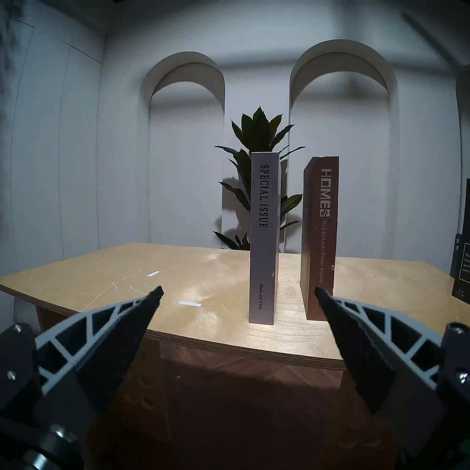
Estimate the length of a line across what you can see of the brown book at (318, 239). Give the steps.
Real span ≈ 26.9 cm
Edge pixels: (316, 320), (321, 156)
Apparent span = √((321 - 316)² + (320 - 156)²) = 164 px
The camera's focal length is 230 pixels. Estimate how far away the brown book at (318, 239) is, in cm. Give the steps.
Depth = focal length · real span / apparent span = 230 · 26.9 / 164 = 37.7 cm
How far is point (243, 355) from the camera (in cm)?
31.3
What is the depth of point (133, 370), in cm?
76.2
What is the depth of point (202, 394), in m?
1.085
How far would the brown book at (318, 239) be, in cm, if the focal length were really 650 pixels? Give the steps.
Depth = focal length · real span / apparent span = 650 · 26.9 / 164 = 106.6 cm
